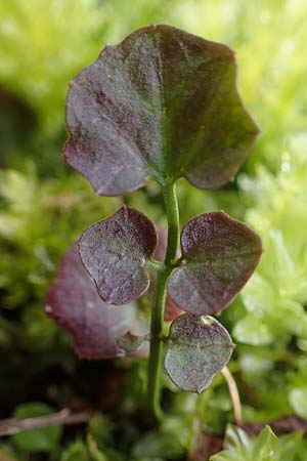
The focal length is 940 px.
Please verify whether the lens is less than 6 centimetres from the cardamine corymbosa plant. yes
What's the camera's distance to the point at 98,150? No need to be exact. 5 centimetres
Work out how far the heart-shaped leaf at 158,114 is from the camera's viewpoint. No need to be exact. 5 centimetres
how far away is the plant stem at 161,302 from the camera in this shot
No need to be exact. 5 centimetres
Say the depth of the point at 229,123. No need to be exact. 5 centimetres
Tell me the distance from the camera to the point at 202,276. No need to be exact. 5 centimetres
